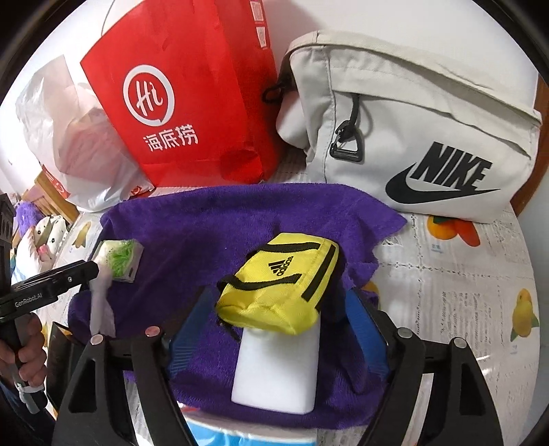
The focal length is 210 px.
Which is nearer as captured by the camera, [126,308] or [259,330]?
[259,330]

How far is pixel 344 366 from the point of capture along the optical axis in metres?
0.12

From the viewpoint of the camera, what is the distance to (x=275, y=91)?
0.718ft

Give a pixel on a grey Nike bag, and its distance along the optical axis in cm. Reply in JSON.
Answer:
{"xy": [412, 137], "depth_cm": 14.2}

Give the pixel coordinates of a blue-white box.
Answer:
[240,436]

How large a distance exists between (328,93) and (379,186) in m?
0.10

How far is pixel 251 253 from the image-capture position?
0.611ft

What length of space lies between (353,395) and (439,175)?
0.641 ft

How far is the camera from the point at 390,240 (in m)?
0.20

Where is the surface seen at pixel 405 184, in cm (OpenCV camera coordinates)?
(12.1, -4.7, 17.2)

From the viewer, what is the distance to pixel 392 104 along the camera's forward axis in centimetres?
13.3

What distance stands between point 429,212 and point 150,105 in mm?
341

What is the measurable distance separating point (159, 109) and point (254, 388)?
0.917 feet

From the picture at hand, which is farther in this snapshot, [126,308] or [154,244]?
[154,244]

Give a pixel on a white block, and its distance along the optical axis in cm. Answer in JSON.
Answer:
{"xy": [278, 371], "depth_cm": 11.0}

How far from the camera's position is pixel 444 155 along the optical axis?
138 mm

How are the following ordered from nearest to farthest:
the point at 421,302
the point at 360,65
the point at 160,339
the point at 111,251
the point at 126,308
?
the point at 160,339 < the point at 360,65 < the point at 421,302 < the point at 126,308 < the point at 111,251

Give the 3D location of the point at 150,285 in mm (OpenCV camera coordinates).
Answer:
(-145, 59, 201)

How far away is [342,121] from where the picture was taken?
169 millimetres

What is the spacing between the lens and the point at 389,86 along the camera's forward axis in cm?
12.5
